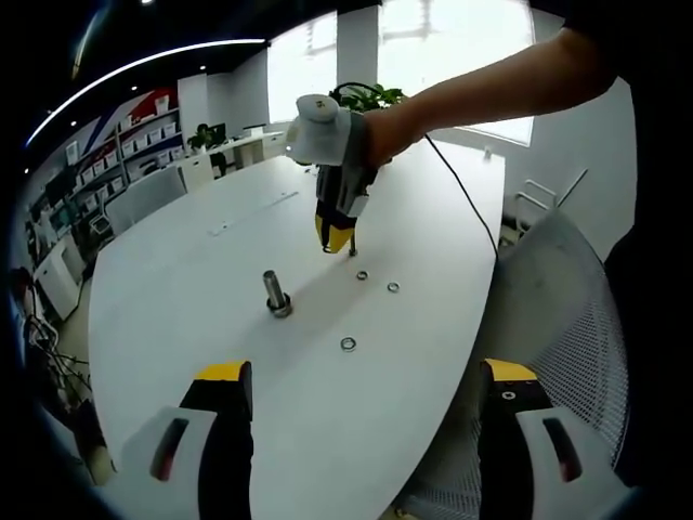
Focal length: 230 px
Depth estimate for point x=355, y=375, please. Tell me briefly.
In this image, the depth of point x=355, y=375 is roughly 22.8 centimeters.

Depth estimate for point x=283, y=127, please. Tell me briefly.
In this image, the depth of point x=283, y=127 is roughly 314.2 centimeters.

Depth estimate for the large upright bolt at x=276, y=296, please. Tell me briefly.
In this image, the depth of the large upright bolt at x=276, y=296 is roughly 27.7 centimeters.

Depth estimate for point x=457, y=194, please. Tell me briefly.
In this image, the depth of point x=457, y=194 is roughly 65.8 centimeters.

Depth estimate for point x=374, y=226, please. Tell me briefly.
In this image, the depth of point x=374, y=226 is roughly 47.7 centimeters.

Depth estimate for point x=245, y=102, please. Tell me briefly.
In this image, the depth of point x=245, y=102 is roughly 316.8 centimeters.

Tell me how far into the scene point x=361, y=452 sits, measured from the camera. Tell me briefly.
Relative to the camera, point x=361, y=452 sits at a depth of 16.1 centimeters.

